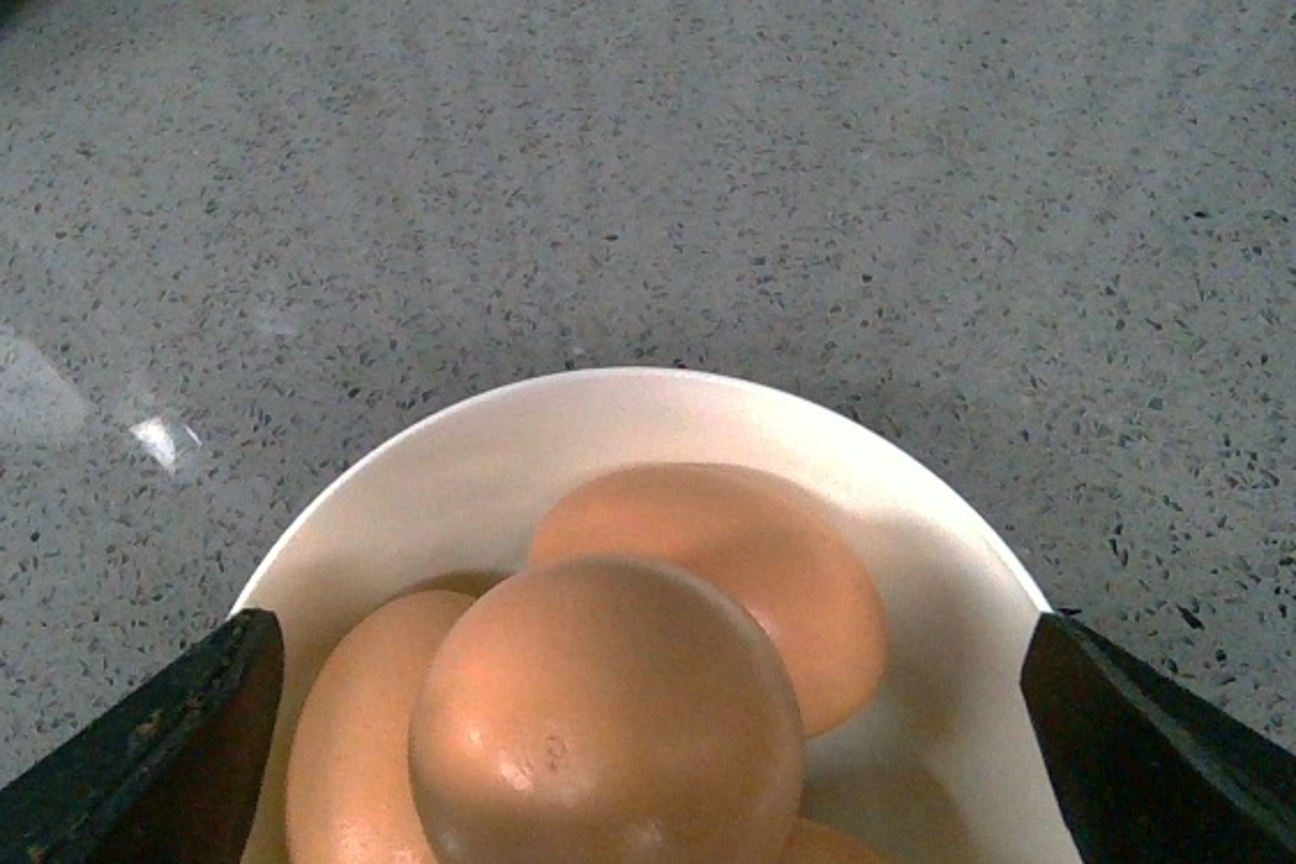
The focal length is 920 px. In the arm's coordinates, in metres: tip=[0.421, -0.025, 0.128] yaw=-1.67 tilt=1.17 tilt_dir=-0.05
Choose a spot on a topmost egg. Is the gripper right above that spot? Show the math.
Topmost egg: pixel (609, 782)
Spot straight below the gripper: (636, 641)
Error right in the picture ≈ -0.003 m
Error up in the picture ≈ -0.018 m
Picture right, in the arm's axes = (cos(yaw), sin(yaw)) = (cos(-1.67), sin(-1.67)) = (-0.099, -0.995)
Picture up, in the arm's axes = (-sin(yaw), cos(yaw)) = (0.995, -0.099)
Move = error right * picture right + error up * picture up = -0.003 * (-0.099, -0.995) + (-0.018) * (0.995, -0.099) = (-0.018, 0.005) m
New position = tip + move = (0.421, -0.025) + (-0.018, 0.005) = (0.403, -0.020) m
Length of the move = sqrt((-0.018)^2 + 0.005^2) = 0.019 m
Lined up (within 0.02 m)? 0.019 < 0.02, so yes
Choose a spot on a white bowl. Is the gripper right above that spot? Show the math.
White bowl: pixel (930, 540)
Spot straight below the gripper: (636, 641)
Error right in the picture ≈ 0.040 m
Error up in the picture ≈ 0.022 m
Picture right, in the arm's axes = (cos(yaw), sin(yaw)) = (cos(-1.67), sin(-1.67)) = (-0.099, -0.995)
Picture up, in the arm's axes = (-sin(yaw), cos(yaw)) = (0.995, -0.099)
Move = error right * picture right + error up * picture up = 0.040 * (-0.099, -0.995) + 0.022 * (0.995, -0.099) = (0.018, -0.042) m
New position = tip + move = (0.421, -0.025) + (0.018, -0.042) = (0.439, -0.067) m
Length of the move = sqrt(0.018^2 + (-0.042)^2) = 0.046 m
Lined up (within 0.02 m)? 0.046 >= 0.02, so no
